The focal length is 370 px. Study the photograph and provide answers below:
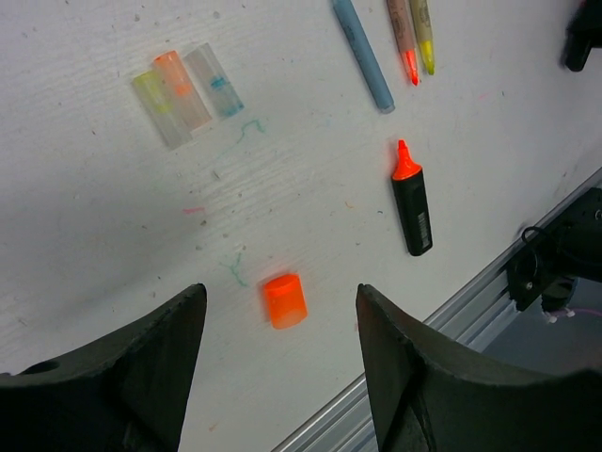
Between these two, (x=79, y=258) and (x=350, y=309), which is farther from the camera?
(x=350, y=309)

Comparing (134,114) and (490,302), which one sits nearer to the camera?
(134,114)

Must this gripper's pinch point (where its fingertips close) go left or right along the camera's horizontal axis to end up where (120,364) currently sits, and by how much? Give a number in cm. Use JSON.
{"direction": "left", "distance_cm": 3.0}

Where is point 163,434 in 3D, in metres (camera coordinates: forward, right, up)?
(0.097, -0.039, -0.055)

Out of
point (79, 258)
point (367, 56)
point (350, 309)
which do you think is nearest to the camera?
point (79, 258)

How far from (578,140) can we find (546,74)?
0.115 m

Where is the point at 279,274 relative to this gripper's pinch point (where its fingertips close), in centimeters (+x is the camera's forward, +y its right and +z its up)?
(10.7, -1.1, -0.7)

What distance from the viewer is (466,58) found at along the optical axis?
31.0cm

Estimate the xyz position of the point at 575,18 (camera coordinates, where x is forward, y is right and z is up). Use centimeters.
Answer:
(38.3, 28.3, 22.2)

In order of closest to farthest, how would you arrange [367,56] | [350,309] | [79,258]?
[79,258], [367,56], [350,309]

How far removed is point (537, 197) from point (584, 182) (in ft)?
0.365

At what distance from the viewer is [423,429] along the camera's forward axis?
0.073 m

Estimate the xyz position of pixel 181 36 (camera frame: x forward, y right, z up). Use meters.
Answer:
(0.194, -0.067, 0.102)

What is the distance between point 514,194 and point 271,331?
0.982 ft

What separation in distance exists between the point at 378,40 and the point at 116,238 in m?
0.217

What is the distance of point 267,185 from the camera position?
0.237 meters

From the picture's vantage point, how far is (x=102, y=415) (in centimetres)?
6.7

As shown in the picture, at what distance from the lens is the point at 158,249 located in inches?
8.24

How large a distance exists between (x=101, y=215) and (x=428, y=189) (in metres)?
0.249

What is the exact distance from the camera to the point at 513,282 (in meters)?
0.408

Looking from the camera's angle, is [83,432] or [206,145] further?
[206,145]

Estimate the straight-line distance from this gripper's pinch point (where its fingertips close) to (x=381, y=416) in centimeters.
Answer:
5.9

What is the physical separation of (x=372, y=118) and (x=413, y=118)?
0.043m

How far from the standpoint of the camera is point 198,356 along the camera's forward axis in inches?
9.28

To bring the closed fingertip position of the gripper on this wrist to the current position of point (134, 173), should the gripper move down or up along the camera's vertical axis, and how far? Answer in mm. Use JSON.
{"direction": "up", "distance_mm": 54}

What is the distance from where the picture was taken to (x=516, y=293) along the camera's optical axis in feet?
1.358

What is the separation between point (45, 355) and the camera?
7.47 inches
